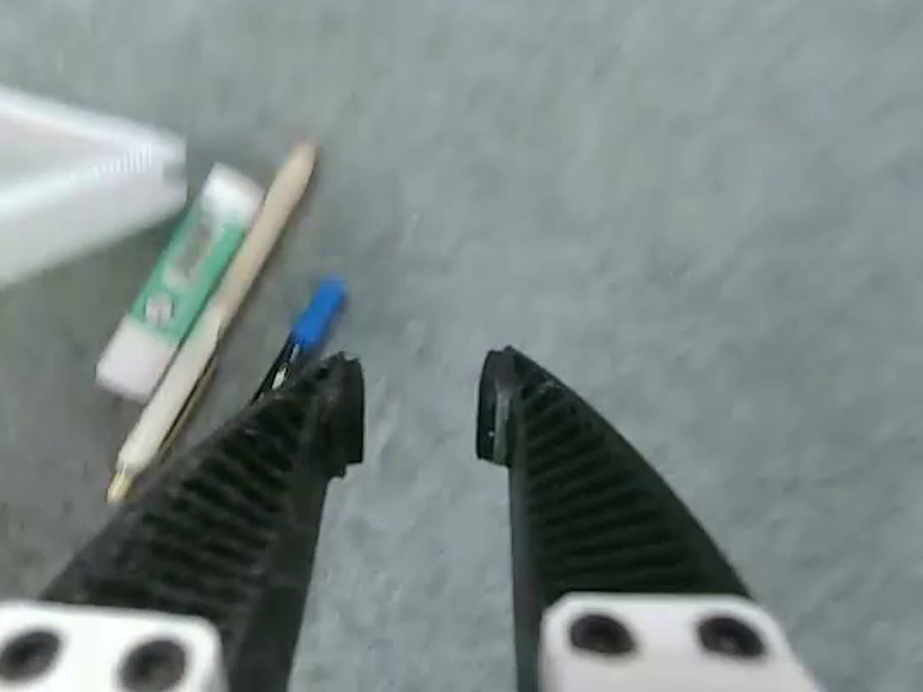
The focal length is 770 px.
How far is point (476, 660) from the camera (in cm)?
29.1
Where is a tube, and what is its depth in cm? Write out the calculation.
Location: (177, 285)
Opposite edges: (115, 390), (245, 177)
Apparent span = √((245 - 115)² + (390 - 177)²) = 250 px
Physical span ≈ 8.4 cm
Depth = focal length · physical span / apparent span = 770 · 8.4 / 250 = 25.9 cm
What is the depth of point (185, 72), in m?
0.275
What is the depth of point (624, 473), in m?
0.104
